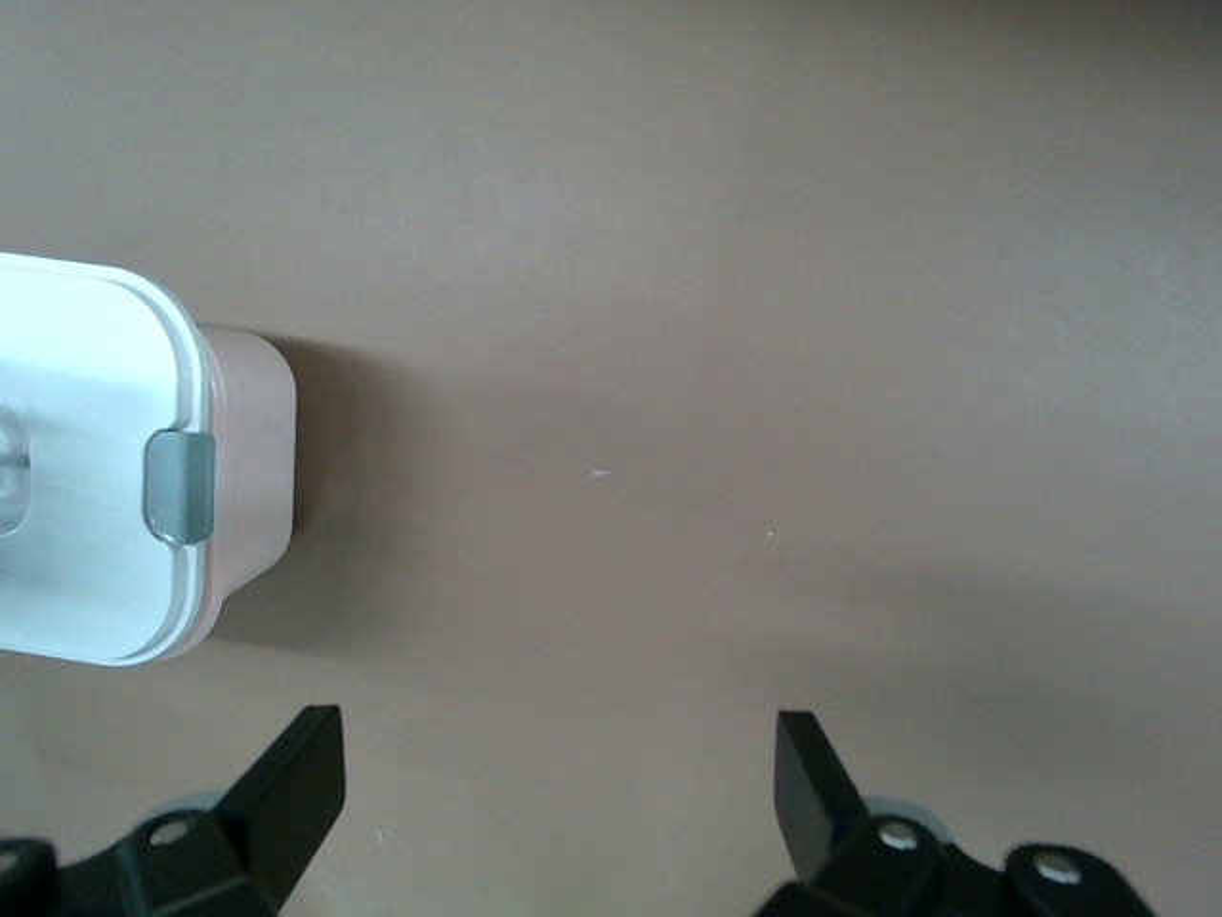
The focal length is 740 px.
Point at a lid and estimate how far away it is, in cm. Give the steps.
Position in the image: (107, 449)
Edges: (107, 268), (107, 663)
Size in the image = 663 - 268 = 395 px
Actual size: about 24.9 cm
Distance from the camera = focal length * actual size / size in the image = 740 * 24.9 / 395 = 46.6 cm
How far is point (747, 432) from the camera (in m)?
0.558
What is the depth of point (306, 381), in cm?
59.4
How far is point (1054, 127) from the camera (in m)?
0.503
